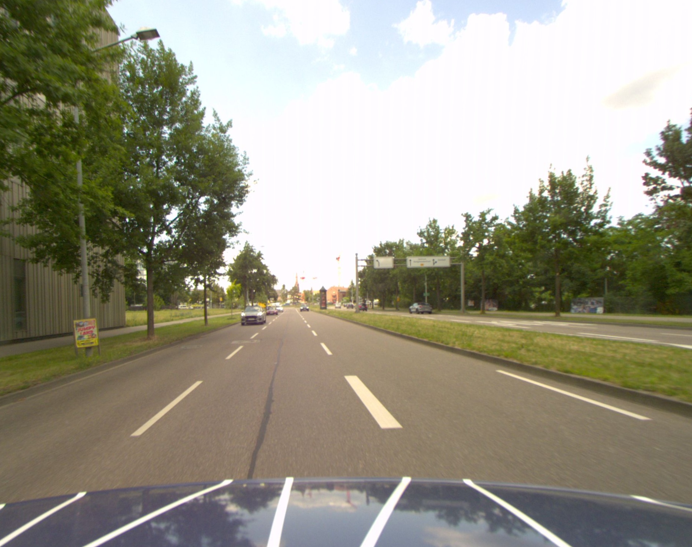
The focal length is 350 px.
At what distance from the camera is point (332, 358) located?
31.2 feet

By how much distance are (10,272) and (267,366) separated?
47.7ft

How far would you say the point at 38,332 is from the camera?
15.2m

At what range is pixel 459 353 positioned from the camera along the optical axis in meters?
9.44

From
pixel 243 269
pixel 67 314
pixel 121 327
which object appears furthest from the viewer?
pixel 243 269

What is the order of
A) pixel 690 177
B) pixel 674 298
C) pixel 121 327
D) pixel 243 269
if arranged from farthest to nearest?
pixel 243 269 > pixel 674 298 > pixel 121 327 > pixel 690 177

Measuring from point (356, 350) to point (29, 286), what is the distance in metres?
16.8

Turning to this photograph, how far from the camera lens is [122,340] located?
16339mm

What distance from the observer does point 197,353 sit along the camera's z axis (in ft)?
38.0

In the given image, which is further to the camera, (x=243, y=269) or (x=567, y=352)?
(x=243, y=269)

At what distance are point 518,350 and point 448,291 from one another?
5140 centimetres

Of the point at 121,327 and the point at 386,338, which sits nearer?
the point at 386,338

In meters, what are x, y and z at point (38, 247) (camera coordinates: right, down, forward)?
(-10.60, -0.96, 10.45)

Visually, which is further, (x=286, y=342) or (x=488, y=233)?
(x=488, y=233)

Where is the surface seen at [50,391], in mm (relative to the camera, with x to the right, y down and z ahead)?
(-6040, 2379, 5984)

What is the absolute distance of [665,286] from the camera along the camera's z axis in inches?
1339

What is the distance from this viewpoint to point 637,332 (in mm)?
16233

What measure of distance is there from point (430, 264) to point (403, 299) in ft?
129

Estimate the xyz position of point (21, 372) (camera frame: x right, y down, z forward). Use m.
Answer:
(-9.13, 2.73, 8.13)

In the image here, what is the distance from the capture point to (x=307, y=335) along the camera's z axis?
1574 centimetres

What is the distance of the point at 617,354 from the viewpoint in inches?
332

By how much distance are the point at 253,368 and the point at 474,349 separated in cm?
566

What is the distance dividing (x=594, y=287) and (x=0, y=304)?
4855 centimetres
